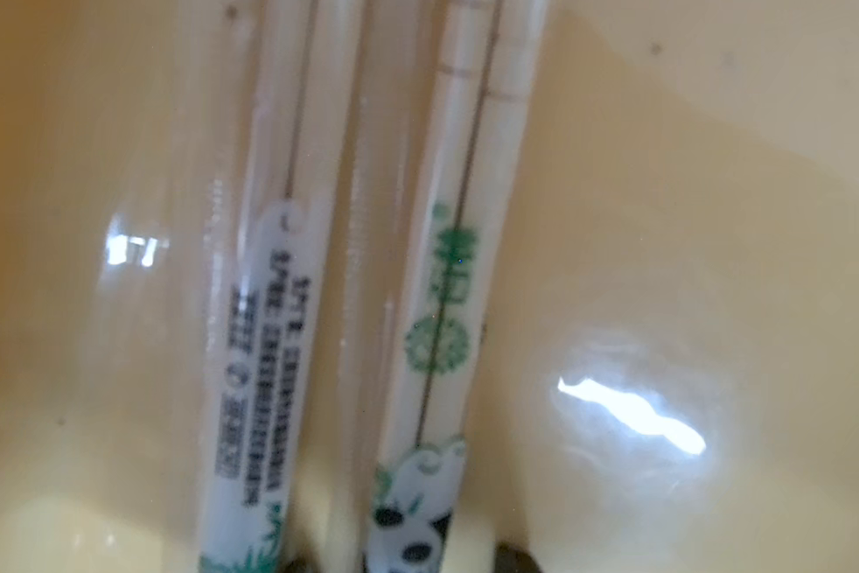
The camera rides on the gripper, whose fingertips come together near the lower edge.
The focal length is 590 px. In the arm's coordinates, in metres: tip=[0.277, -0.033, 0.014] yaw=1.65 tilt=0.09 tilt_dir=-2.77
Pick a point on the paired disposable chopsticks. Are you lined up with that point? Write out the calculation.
Paired disposable chopsticks: at (458, 212)
Going straight down, the gripper lands at: (417, 564)
Offset right in the image ≈ 0.006 m
Offset up in the image ≈ 0.058 m
Image right, in the arm's axes = (cos(yaw), sin(yaw)) = (cos(1.65), sin(1.65)) = (-0.079, 0.997)
Image up, in the arm's axes = (-sin(yaw), cos(yaw)) = (-0.997, -0.079)
Move = offset right × image right + offset up × image up = 0.006 × (-0.079, 0.997) + 0.058 × (-0.997, -0.079) = (-0.058, 0.001) m
Goal = tip + move = (0.277, -0.033) + (-0.058, 0.001) = (0.219, -0.032) m
Length of the move = √((-0.058)² + 0.001²) = 0.058 m
Lined up (within 0.02 m)? 0.058 ≥ 0.02, so no
